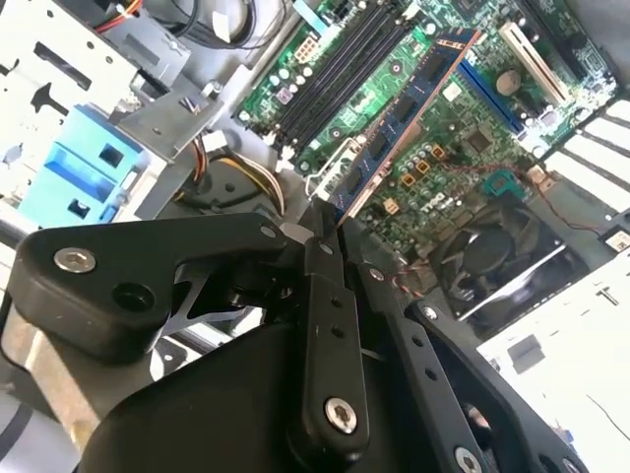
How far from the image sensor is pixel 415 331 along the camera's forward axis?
0.093 m

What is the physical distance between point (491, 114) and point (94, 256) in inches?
14.30

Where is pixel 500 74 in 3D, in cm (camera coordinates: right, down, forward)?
(16.1, -13.9, 33.3)

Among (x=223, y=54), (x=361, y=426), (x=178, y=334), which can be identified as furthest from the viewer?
(x=223, y=54)

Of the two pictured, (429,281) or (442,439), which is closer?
(442,439)

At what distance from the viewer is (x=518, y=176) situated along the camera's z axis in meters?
0.365

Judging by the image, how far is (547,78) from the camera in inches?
12.74

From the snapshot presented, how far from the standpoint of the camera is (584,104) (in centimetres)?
34.5

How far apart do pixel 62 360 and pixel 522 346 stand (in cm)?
38.4

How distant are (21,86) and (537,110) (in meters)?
0.381

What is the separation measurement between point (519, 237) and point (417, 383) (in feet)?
0.841

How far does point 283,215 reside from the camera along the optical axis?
383 mm

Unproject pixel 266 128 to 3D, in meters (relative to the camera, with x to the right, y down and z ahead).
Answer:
(-0.044, -0.097, 0.353)

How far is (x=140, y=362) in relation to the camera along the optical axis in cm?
7.0

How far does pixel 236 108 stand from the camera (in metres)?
0.358

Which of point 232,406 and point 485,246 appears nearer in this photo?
point 232,406

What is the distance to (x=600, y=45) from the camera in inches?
12.53

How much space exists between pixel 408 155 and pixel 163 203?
22.5cm

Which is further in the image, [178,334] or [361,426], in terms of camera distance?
[178,334]

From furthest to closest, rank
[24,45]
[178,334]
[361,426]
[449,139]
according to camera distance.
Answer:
[449,139] → [178,334] → [24,45] → [361,426]

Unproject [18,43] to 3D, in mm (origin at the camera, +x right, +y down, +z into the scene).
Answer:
(-148, -96, 193)

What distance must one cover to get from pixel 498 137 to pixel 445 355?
0.320 metres

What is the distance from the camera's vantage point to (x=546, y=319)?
0.875 feet
